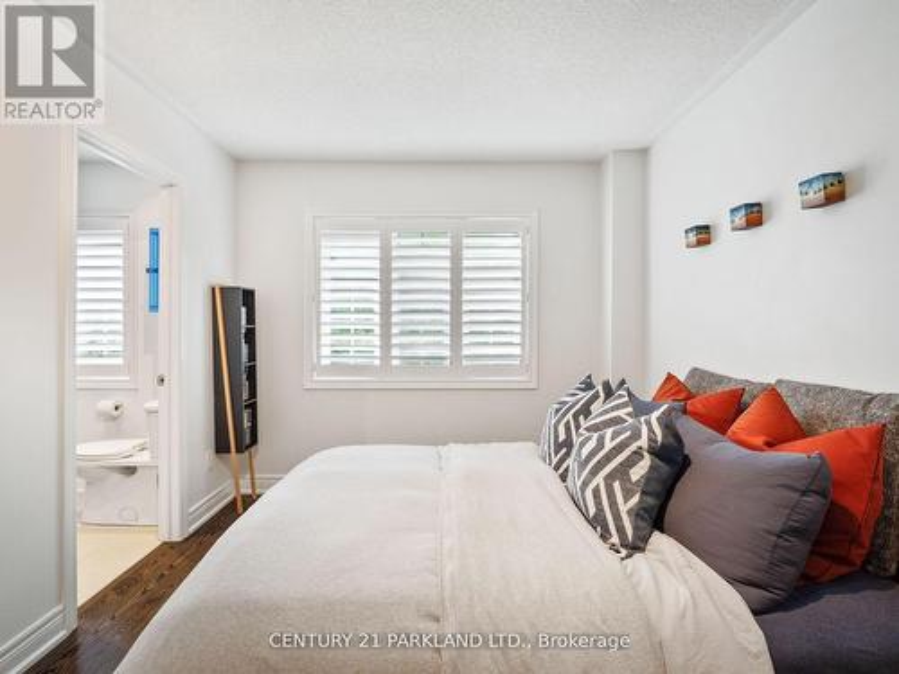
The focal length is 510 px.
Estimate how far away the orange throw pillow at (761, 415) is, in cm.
175.7
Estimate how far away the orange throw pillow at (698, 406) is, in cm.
208.0
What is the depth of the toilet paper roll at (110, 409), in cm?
385.0
